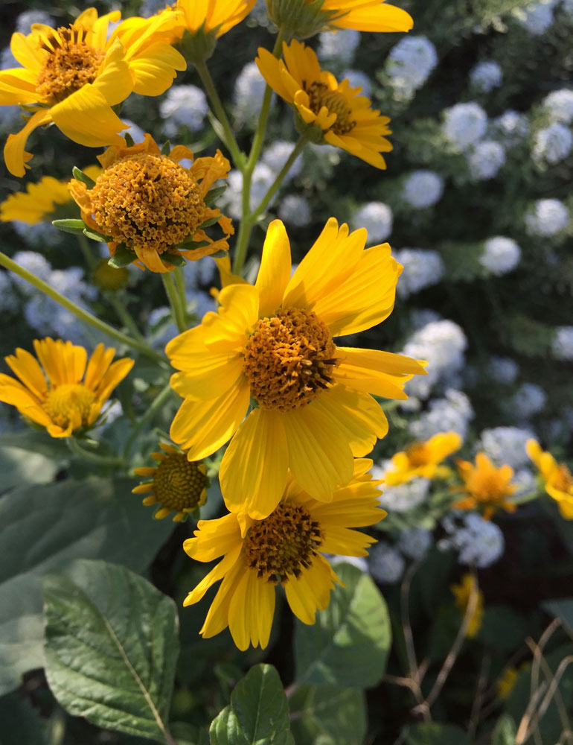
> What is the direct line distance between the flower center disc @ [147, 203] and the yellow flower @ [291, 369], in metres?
0.033m
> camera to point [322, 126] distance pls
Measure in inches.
5.9in
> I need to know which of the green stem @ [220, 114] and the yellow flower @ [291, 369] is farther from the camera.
The green stem
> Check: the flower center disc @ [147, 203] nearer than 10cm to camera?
No
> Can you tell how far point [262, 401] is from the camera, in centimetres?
13.2cm
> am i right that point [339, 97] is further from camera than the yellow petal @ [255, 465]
Yes
